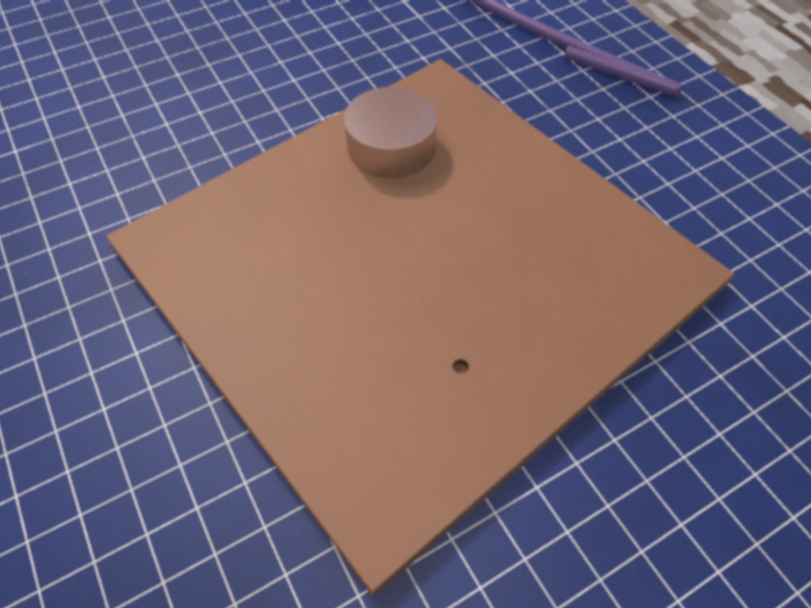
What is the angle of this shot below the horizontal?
56 deg.
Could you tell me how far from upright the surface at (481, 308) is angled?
90 deg.
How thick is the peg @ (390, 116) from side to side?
4 cm.
